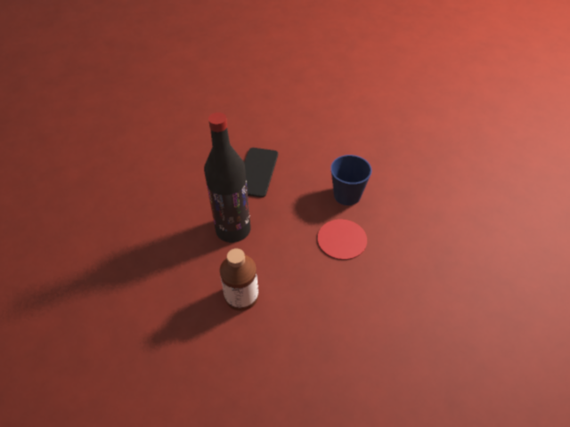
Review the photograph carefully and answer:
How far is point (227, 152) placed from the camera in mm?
840

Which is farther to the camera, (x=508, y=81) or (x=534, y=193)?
(x=508, y=81)

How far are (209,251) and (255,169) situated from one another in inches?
9.67

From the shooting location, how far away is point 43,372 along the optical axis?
2.716ft

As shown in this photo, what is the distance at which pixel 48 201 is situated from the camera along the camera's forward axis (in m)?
1.080

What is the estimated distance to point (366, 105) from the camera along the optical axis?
1295mm

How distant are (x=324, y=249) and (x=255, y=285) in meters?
0.190

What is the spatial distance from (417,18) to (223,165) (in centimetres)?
107.4

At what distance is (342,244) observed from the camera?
99.6cm

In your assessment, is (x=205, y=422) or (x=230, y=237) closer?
(x=205, y=422)

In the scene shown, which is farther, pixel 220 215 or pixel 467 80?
pixel 467 80

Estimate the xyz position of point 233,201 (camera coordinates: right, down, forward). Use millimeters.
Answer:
(-97, -23, 906)

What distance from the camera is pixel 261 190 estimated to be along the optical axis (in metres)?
1.087

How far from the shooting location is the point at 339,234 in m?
1.012

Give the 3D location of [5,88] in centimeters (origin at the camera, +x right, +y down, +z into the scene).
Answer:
(-79.8, -35.8, 135.4)

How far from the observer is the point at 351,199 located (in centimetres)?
104.7

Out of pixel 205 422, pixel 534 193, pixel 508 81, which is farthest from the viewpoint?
pixel 508 81

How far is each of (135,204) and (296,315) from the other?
1.482 feet

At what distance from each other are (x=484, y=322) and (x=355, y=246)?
0.909 feet

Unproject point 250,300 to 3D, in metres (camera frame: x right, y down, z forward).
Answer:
(-0.064, 0.161, 0.885)

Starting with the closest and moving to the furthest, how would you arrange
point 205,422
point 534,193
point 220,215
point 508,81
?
point 205,422, point 220,215, point 534,193, point 508,81

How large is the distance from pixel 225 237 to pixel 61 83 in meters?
0.770

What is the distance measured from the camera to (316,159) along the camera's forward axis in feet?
3.813
